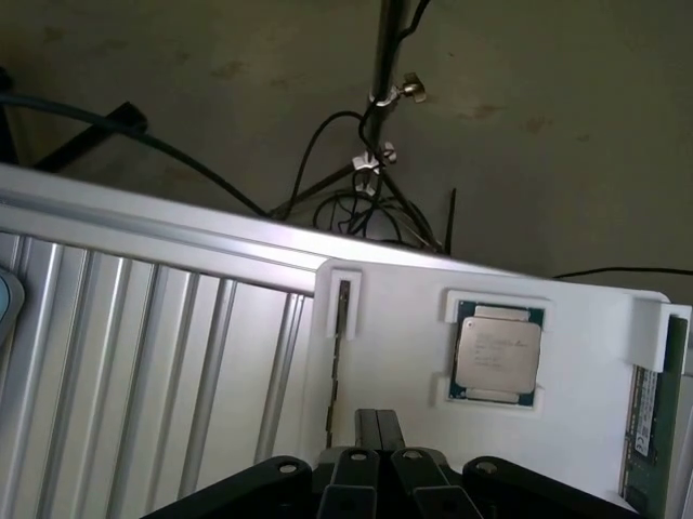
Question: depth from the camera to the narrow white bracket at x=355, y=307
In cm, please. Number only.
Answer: 21.7

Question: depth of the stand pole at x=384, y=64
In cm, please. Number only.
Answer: 32.7

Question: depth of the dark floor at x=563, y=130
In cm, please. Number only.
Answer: 108.7

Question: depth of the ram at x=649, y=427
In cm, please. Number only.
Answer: 21.9

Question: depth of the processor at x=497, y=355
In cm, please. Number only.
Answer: 22.2

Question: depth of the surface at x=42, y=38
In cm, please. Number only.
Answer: 109.4

